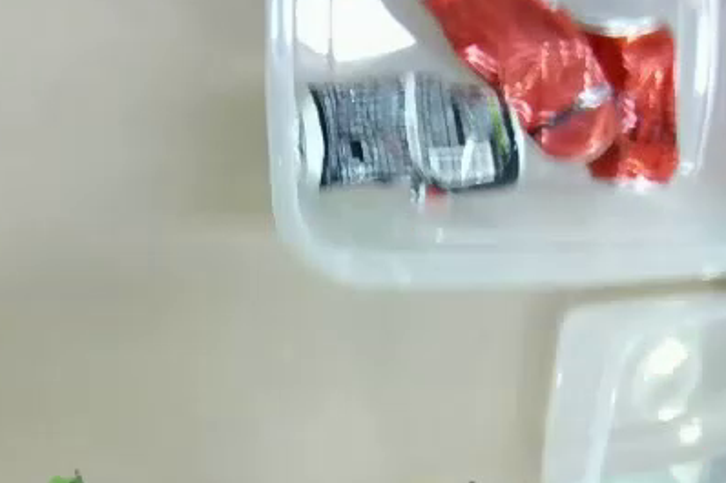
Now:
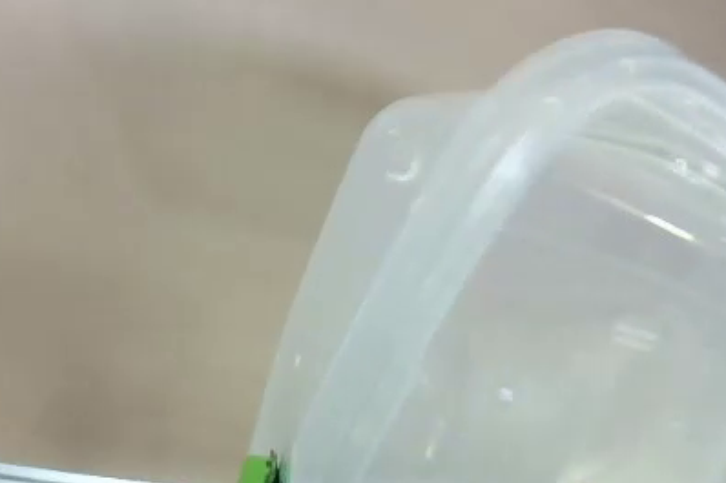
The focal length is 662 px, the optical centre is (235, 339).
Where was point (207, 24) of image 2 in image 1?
[206, 220]
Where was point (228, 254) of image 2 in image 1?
[268, 366]
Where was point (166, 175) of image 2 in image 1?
[211, 327]
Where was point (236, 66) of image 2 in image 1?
[235, 242]
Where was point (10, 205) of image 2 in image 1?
[112, 373]
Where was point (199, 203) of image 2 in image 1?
[238, 339]
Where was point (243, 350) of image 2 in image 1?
[298, 426]
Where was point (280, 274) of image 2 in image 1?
[308, 369]
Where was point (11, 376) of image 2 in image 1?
[143, 481]
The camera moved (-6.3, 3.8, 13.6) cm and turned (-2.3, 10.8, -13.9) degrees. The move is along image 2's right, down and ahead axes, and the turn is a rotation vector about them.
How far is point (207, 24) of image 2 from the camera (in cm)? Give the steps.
Same point in image 1: (206, 220)
Lens distortion: too large to triangulate
Depth by eye ~ 28.1 cm
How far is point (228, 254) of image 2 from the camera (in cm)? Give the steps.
Same point in image 1: (268, 366)
Lens distortion: small
With the camera's turn undone = (268, 366) rotated by (2.3, -10.8, 13.9) degrees = (140, 332)
Disparity in x = 140 - 228 = -88 px
Pixels from centre = 140 - 235 = -95 px
Depth = (focal length * move right - pixels from centre * move ahead) / disparity = (662 * (-6.3) - (-95) * 13.6) / (-88) = (-4170.6 - (-1292)) / (-88) = -2878.6 / (-88) = 32.7 cm
